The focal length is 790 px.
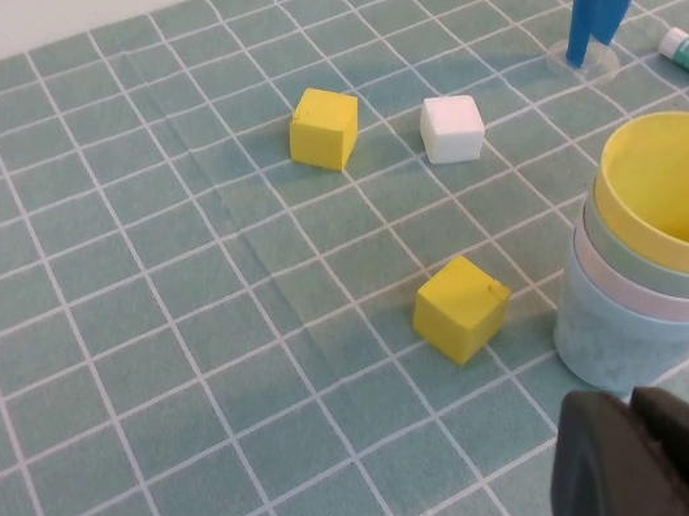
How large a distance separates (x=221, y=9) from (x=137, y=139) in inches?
6.12

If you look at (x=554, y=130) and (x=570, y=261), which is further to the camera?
(x=554, y=130)

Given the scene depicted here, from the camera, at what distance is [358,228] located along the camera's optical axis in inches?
19.12

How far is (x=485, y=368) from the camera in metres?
0.427

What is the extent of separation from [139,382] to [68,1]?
321 mm

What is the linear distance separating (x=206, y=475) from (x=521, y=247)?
0.226 meters

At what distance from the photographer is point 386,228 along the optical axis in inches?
19.14

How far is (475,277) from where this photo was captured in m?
0.419

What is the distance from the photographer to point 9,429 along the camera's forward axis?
1.313 feet

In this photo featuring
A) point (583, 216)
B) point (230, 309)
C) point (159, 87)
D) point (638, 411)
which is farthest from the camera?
point (159, 87)

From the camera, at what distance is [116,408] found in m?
0.409

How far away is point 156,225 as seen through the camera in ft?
1.590

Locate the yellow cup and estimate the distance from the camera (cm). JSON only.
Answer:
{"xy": [667, 182], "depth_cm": 37.6}

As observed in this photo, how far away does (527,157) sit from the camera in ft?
1.722

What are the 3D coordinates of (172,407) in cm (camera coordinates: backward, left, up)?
(-40.9, 8.9, -7.8)

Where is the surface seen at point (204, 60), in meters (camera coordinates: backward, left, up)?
(-0.585, 0.104, 0.148)

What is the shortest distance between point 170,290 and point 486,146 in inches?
9.05

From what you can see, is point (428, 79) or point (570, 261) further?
point (428, 79)
